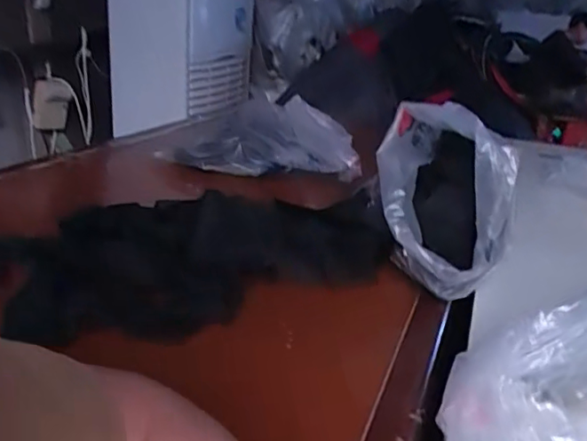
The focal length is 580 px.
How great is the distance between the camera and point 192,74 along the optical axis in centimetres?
241.7

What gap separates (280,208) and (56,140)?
66.18 inches

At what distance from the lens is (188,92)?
2.593 meters

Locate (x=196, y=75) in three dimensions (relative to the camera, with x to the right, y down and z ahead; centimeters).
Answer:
(-40.1, -60.1, 239.4)

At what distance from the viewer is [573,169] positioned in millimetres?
1173

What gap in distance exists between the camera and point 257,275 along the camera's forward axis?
0.627 m

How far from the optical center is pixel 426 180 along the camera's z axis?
27.13 inches

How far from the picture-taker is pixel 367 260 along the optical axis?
2.349ft

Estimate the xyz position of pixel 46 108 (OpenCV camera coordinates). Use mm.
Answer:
(-861, -389, 2018)

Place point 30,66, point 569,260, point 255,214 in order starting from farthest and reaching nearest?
point 30,66, point 569,260, point 255,214

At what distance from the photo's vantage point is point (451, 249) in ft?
2.409

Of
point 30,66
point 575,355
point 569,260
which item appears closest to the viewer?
point 575,355

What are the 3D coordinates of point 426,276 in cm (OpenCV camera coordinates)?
(14.6, 6.1, 63.4)

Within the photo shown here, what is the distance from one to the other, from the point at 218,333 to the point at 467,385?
0.781 feet

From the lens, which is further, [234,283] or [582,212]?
[582,212]

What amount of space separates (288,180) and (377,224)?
223 millimetres

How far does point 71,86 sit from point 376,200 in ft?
5.288

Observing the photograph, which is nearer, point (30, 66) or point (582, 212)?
point (582, 212)

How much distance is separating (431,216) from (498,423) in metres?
0.332

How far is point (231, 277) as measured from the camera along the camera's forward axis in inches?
23.98

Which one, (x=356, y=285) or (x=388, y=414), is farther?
(x=356, y=285)

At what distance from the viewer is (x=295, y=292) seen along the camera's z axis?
0.634 meters

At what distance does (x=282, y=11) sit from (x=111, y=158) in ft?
5.248
